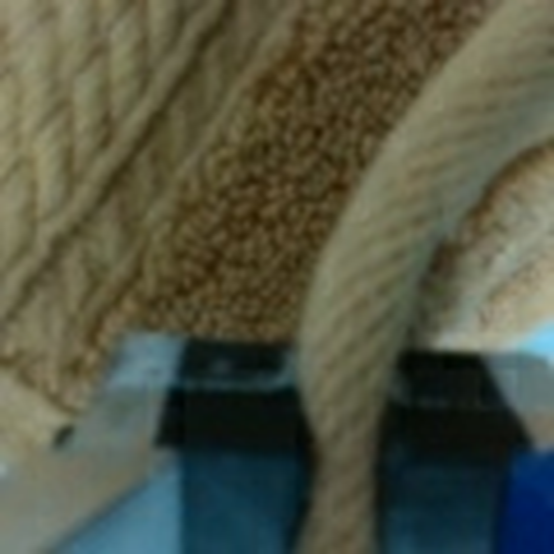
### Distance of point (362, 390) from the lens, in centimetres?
Point (362, 390) sits about 7.8 cm away.

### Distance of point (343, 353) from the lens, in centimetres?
Point (343, 353) sits about 7.9 cm away.

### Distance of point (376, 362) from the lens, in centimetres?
Point (376, 362) sits about 7.9 cm away.

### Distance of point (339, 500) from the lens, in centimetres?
Point (339, 500) sits about 7.0 cm away.

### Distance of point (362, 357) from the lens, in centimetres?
Point (362, 357) sits about 7.9 cm away.

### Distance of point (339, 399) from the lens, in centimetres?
Point (339, 399) sits about 7.8 cm away.

